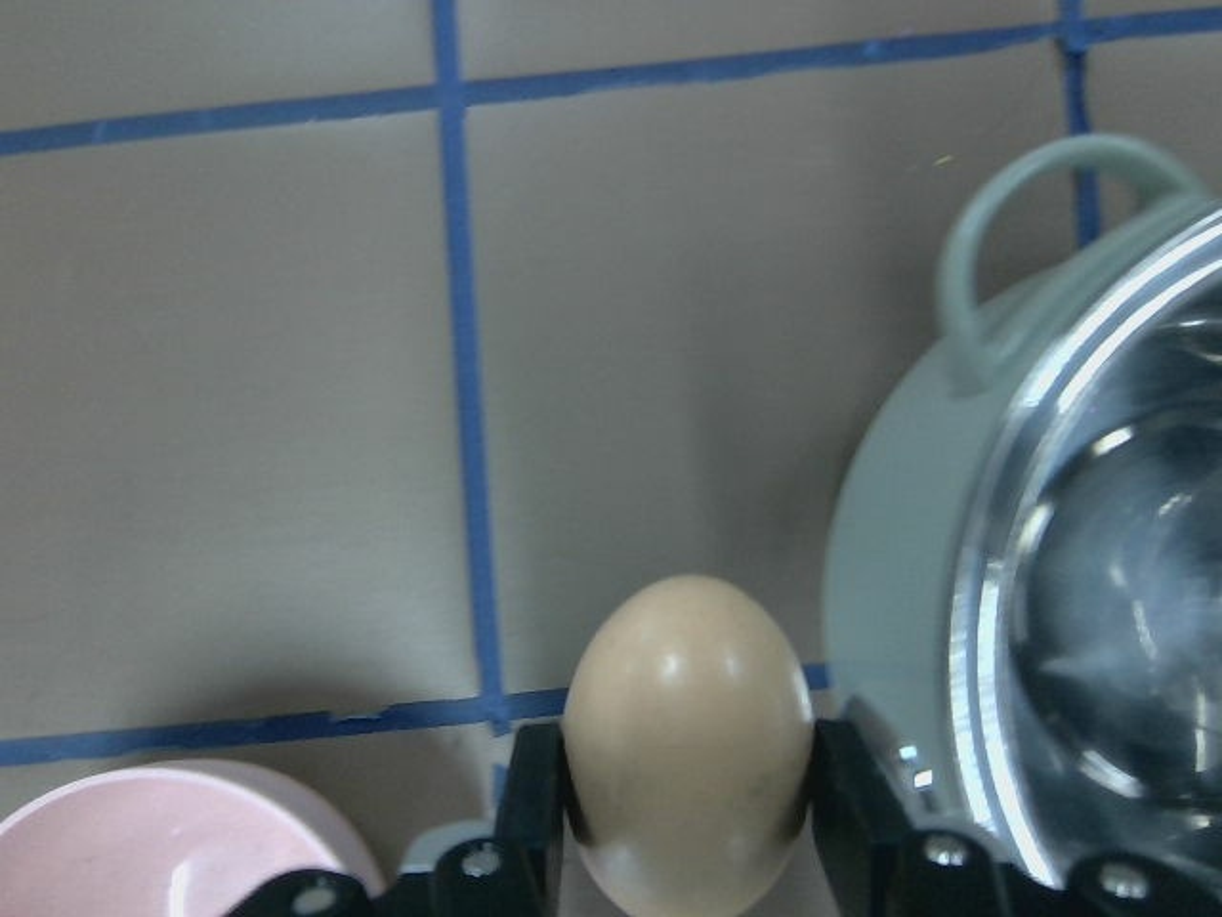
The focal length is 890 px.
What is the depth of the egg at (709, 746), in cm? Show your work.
Physical span ≈ 3.8 cm
Opposite edges: (566, 746), (810, 746)
Apparent span = 810 - 566 = 244 px
Depth = focal length · physical span / apparent span = 890 · 3.8 / 244 = 13.9 cm
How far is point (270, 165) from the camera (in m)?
0.348
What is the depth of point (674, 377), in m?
0.343
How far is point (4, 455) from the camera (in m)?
0.345
